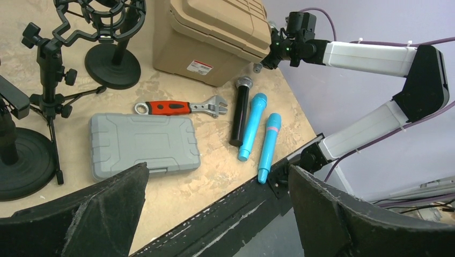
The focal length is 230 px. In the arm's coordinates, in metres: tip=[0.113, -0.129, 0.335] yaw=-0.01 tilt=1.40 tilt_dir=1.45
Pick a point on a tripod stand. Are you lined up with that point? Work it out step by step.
Tripod stand: pixel (48, 101)
Where the gripper would land if lowered vertically: (114, 226)
Error right in the image ≈ -0.141 m
Error up in the image ≈ 0.148 m
Image right, in the arm's axes = (cos(yaw), sin(yaw)) = (cos(-0.01), sin(-0.01)) = (1.000, -0.010)
Image up, in the arm's axes = (-sin(yaw), cos(yaw)) = (0.010, 1.000)
Move = error right × image right + error up × image up = -0.141 × (1.000, -0.010) + 0.148 × (0.010, 1.000) = (-0.140, 0.149) m
Goal = tip + move = (0.113, -0.129) + (-0.140, 0.149) = (-0.027, 0.020) m
Distance to move = √((-0.140)² + 0.149²) = 0.204 m
Lined up (within 0.02 m)? 0.204 ≥ 0.02, so no
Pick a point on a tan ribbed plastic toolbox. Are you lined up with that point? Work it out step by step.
Tan ribbed plastic toolbox: pixel (212, 33)
Where the gripper would land if lowered vertically: (114, 226)
Error right in the image ≈ 0.063 m
Error up in the image ≈ 0.340 m
Image right, in the arm's axes = (cos(yaw), sin(yaw)) = (cos(-0.01), sin(-0.01)) = (1.000, -0.010)
Image up, in the arm's axes = (-sin(yaw), cos(yaw)) = (0.010, 1.000)
Move = error right × image right + error up × image up = 0.063 × (1.000, -0.010) + 0.340 × (0.010, 1.000) = (0.066, 0.339) m
Goal = tip + move = (0.113, -0.129) + (0.066, 0.339) = (0.179, 0.210) m
Distance to move = √(0.066² + 0.339²) = 0.345 m
Lined up (within 0.02 m)? 0.345 ≥ 0.02, so no
